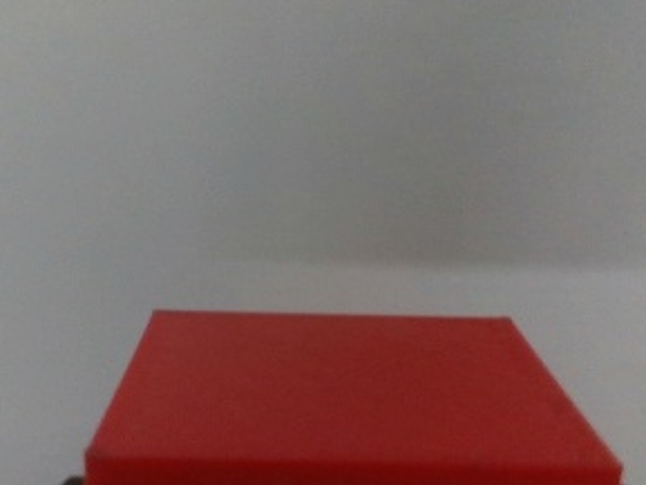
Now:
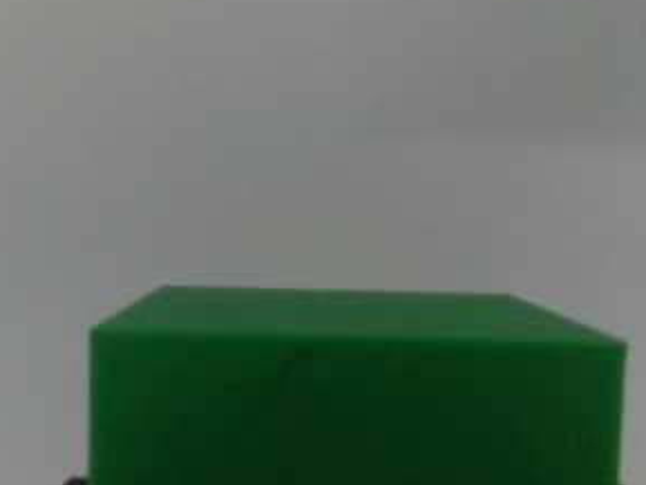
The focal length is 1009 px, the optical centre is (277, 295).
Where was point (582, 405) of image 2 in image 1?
moved
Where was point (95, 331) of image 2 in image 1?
moved
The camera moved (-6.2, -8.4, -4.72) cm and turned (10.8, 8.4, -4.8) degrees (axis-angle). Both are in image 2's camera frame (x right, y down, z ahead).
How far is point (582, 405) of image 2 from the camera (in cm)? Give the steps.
In image 1: it moved, so can't triangulate
Estimated depth ≈ 10.8 cm
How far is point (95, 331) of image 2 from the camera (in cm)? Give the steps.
In image 1: it moved, so can't triangulate
Estimated depth ≈ 10.5 cm
